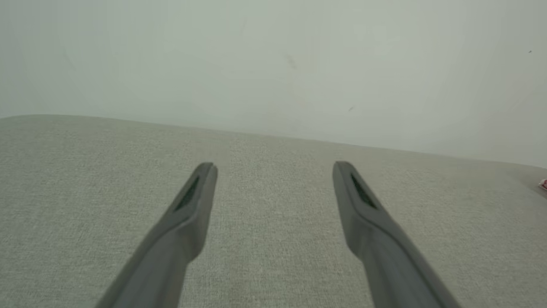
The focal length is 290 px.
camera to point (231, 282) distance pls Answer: Depth: 21 cm.
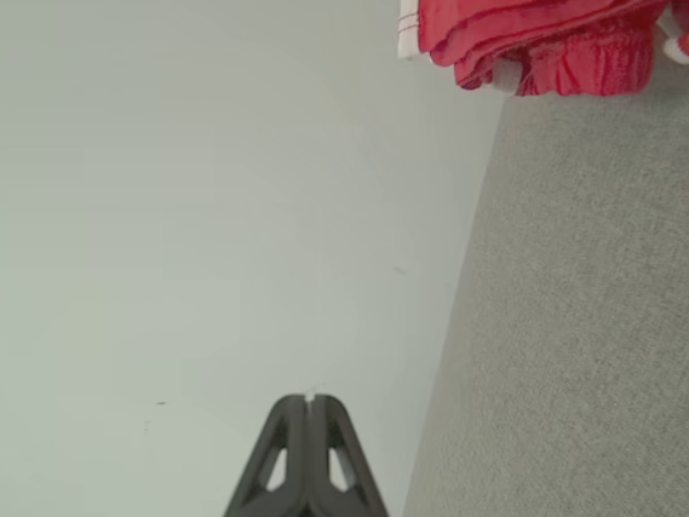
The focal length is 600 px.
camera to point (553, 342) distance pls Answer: Depth: 27 cm.
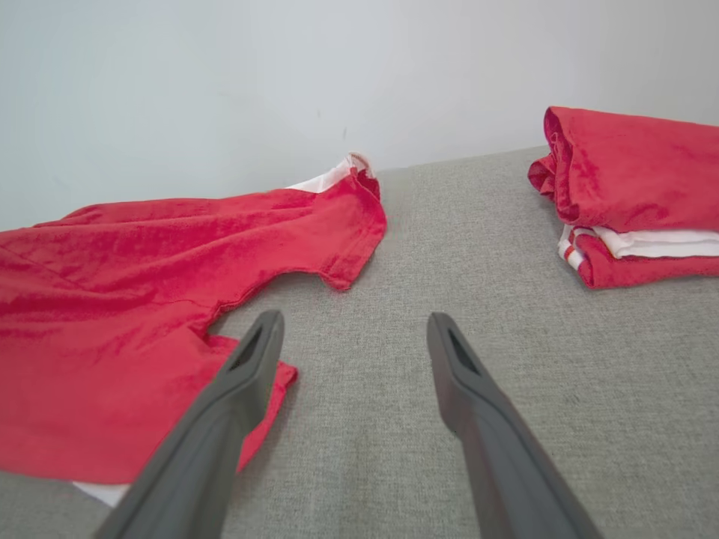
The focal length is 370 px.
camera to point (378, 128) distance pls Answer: Depth: 59 cm.
